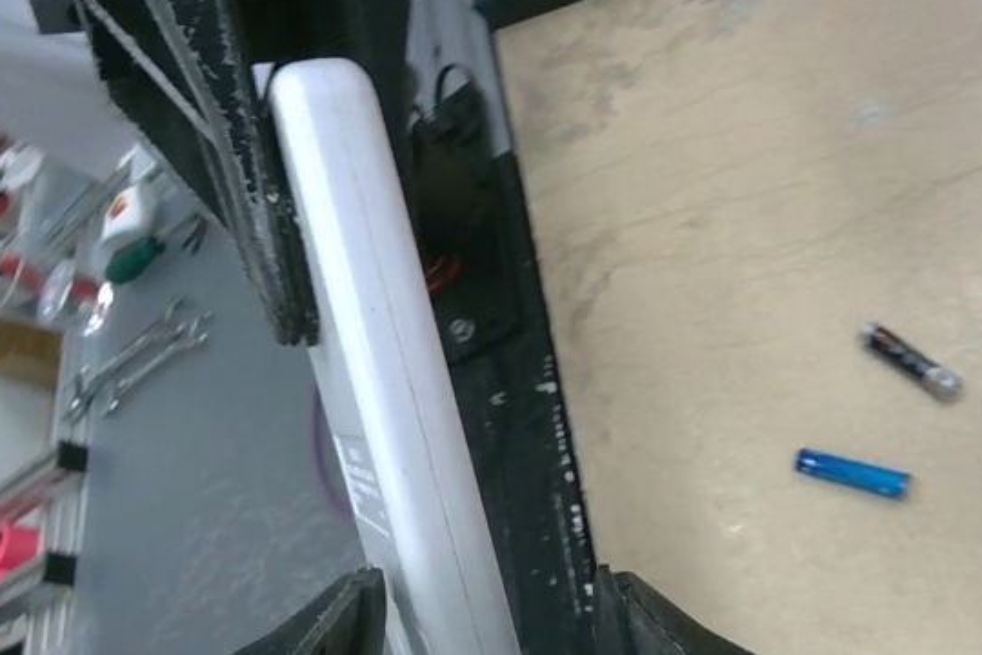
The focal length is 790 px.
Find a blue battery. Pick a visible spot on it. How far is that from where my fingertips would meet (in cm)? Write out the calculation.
Where the fingertips would meet: pixel (490, 560), depth ≈ 14.8 cm
Blue battery: pixel (868, 477), depth ≈ 30.3 cm
Forward = object depth - fingertip depth = 30.3 - 14.8 = 15.5 cm
Right of the fingertips ≈ 14.3 cm
Down from the fingertips ≈ -0.4 cm
Distance = sqrt(forward^2 + right^2 + down^2) = sqrt(15.5^2 + 14.3^2 + (-0.4)^2) = 21.1 cm
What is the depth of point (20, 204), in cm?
120.6
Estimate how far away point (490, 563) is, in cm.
13.7
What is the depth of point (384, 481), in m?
0.133
